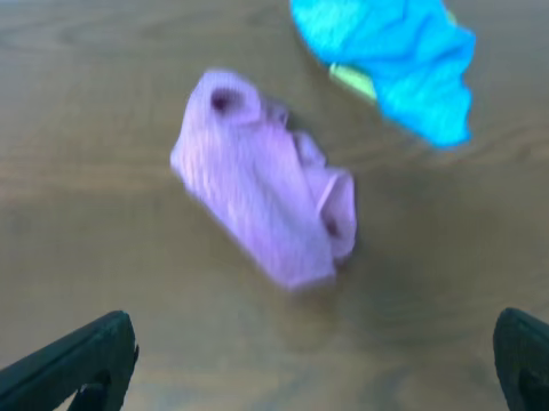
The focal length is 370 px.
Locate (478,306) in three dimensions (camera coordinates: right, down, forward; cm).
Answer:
(16.5, 8.2, 28.4)

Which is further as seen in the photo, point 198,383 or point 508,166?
point 508,166

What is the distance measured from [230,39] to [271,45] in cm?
5.3

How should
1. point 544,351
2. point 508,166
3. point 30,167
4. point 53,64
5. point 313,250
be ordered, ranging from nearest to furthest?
point 544,351 → point 313,250 → point 508,166 → point 30,167 → point 53,64

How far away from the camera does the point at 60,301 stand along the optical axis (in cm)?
31.2

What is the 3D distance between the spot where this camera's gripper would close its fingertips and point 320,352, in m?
0.200

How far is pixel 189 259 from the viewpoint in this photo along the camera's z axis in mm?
322

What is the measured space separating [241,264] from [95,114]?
0.241 meters

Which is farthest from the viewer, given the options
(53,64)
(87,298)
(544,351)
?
(53,64)

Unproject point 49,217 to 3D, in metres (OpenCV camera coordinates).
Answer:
(-0.201, 0.011, 0.353)

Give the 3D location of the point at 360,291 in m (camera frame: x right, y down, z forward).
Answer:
(0.071, 0.070, 0.298)

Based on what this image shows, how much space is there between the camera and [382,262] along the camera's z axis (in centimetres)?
30.9

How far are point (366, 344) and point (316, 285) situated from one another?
5.9 cm

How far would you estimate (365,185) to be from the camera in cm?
34.8

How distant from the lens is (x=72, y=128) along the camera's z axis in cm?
40.6

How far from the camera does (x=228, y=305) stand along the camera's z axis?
300 millimetres

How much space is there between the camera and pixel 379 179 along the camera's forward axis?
35.0 centimetres

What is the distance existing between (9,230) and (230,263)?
0.659 feet

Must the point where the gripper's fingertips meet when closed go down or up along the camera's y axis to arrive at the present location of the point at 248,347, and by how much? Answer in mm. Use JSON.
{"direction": "down", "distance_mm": 73}

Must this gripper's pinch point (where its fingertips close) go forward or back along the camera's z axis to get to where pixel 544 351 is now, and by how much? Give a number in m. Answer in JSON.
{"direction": "back", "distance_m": 0.027}

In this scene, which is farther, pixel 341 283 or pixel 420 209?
pixel 420 209

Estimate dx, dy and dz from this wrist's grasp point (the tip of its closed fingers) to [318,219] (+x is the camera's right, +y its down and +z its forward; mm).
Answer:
(27, -23, 195)

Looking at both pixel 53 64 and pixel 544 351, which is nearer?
pixel 544 351

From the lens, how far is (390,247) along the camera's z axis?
315 mm

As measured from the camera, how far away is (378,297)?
294 millimetres

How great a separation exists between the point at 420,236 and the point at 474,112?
6.73 inches
